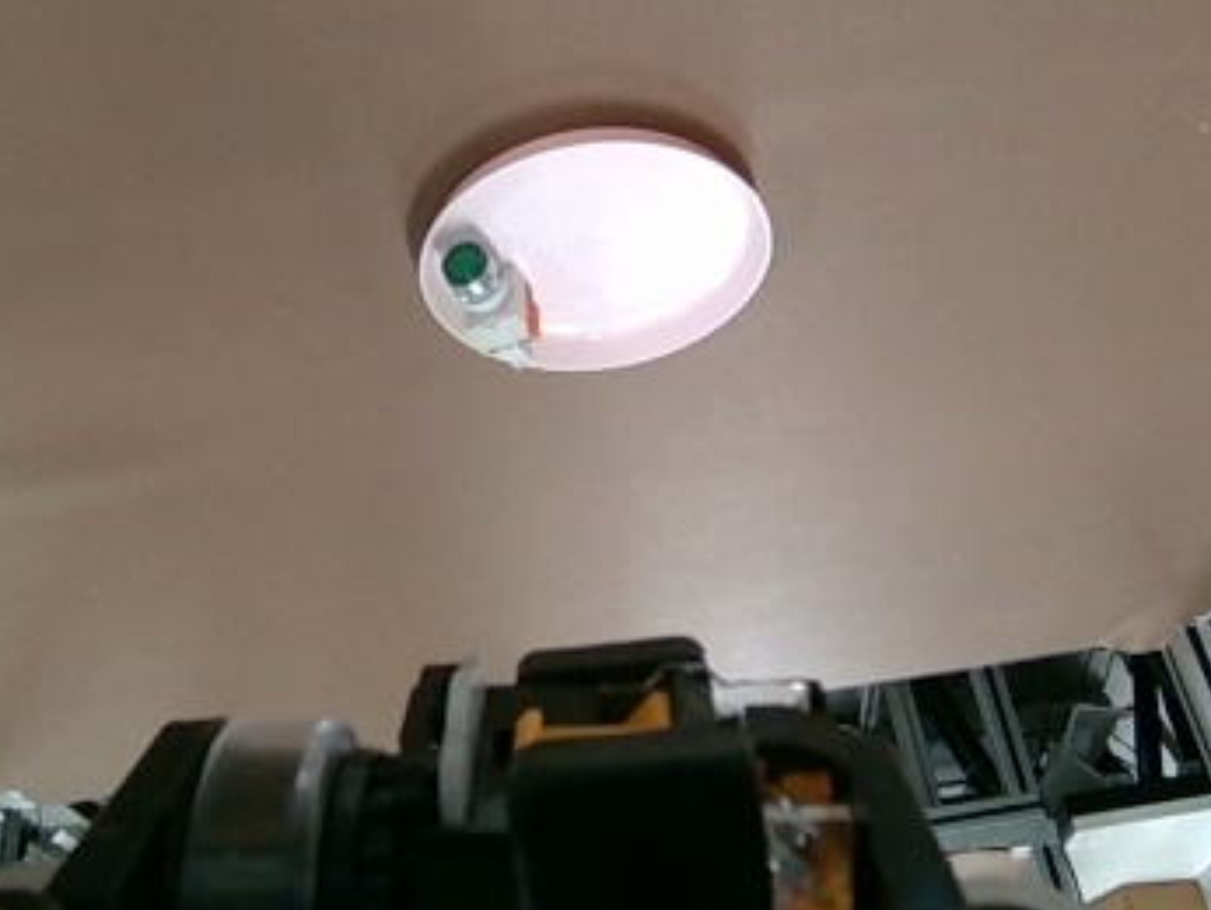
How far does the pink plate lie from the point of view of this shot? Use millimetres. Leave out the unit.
717
